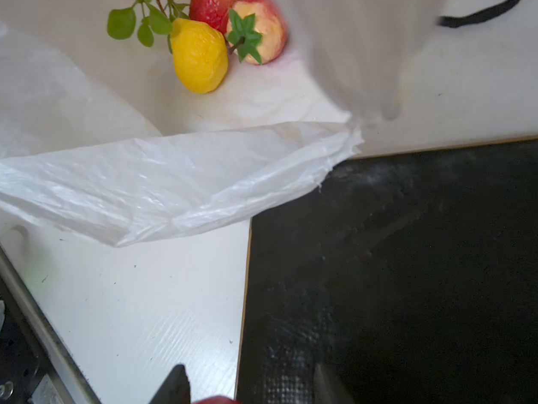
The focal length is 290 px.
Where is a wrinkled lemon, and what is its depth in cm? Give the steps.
Position in the image: (199, 43)
Edges: (173, 58), (226, 50)
Size in the image = √((226 - 173)² + (58 - 50)²) = 54 px
Physical size ≈ 5.0 cm
Depth = focal length × physical size / size in the image = 290 × 5.0 / 54 = 26.9 cm
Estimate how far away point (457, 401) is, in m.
0.143
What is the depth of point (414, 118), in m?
0.208
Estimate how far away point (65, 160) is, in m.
0.144
